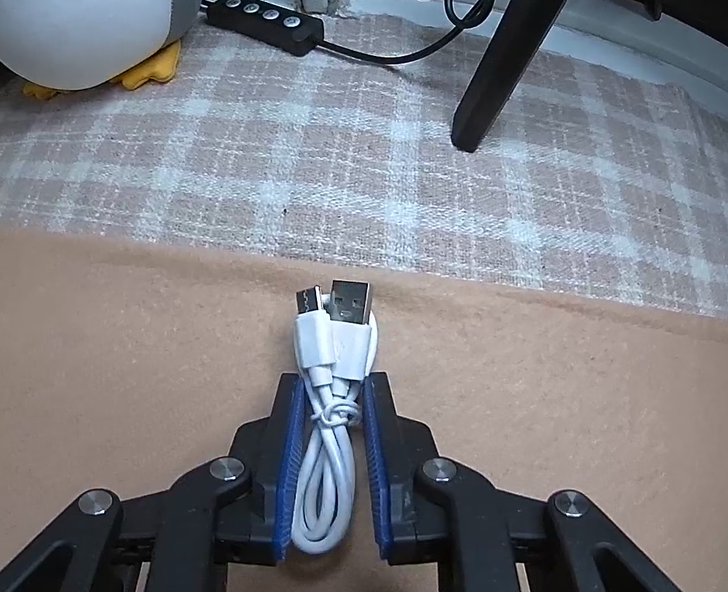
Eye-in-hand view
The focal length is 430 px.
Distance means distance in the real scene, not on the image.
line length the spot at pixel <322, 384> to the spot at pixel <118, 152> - 14.1 cm.
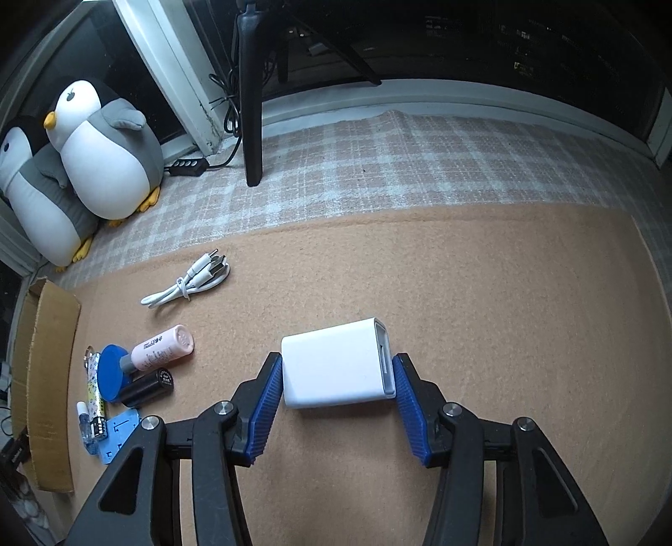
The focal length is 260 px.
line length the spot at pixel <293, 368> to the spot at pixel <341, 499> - 7.9 cm.
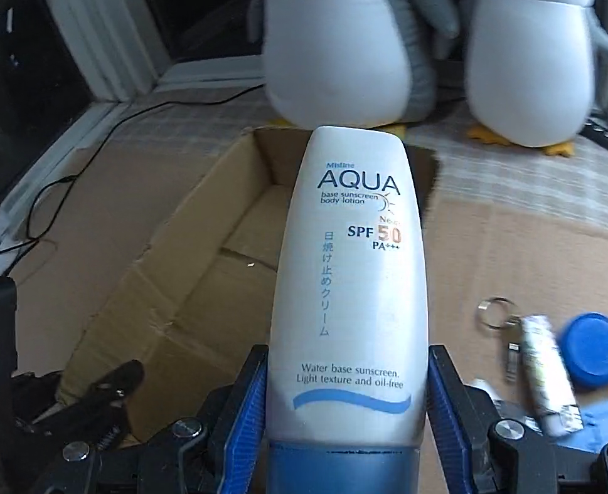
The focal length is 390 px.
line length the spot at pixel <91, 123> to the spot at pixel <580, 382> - 72.2 cm.
